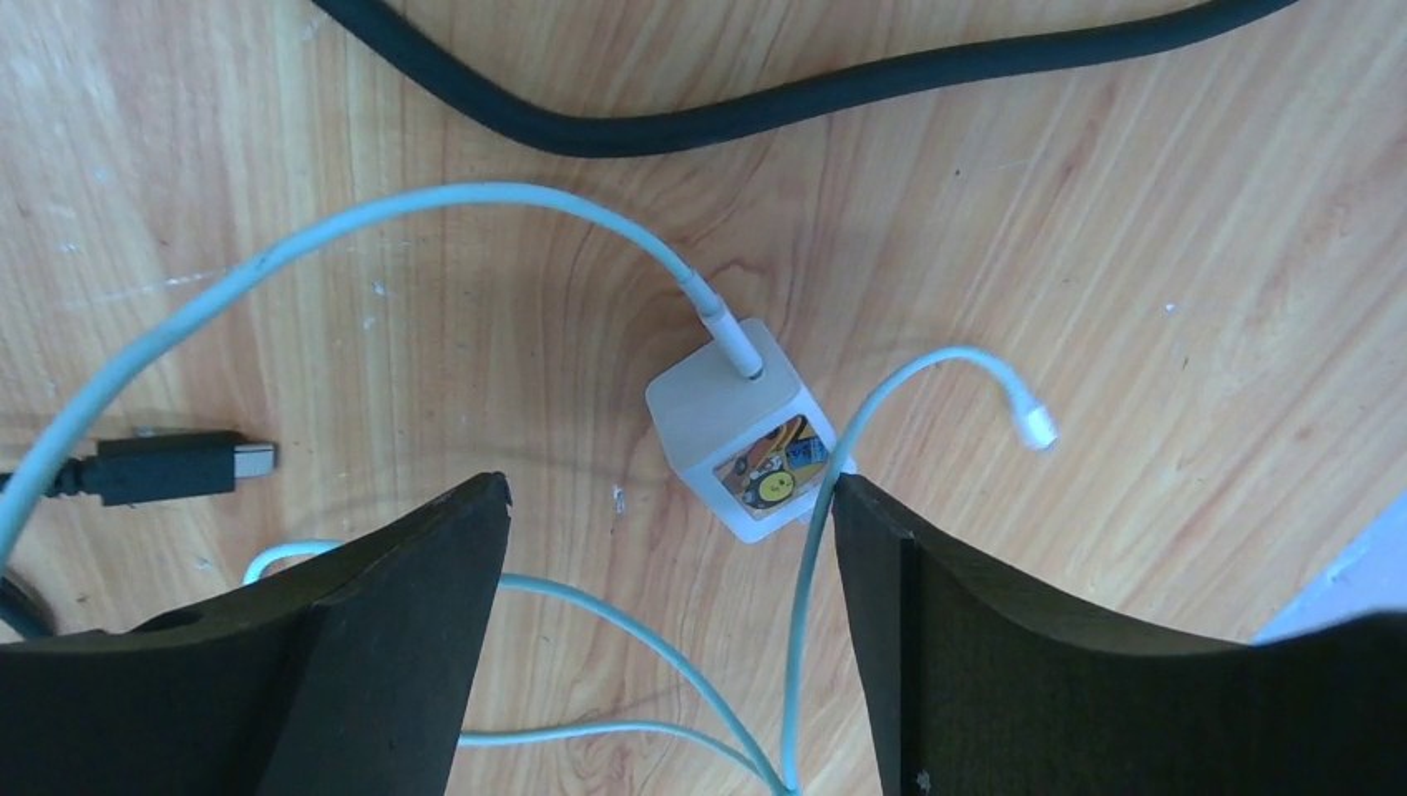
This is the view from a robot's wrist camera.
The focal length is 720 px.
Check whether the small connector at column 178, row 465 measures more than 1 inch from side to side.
nope

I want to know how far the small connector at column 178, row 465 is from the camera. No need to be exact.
6 inches

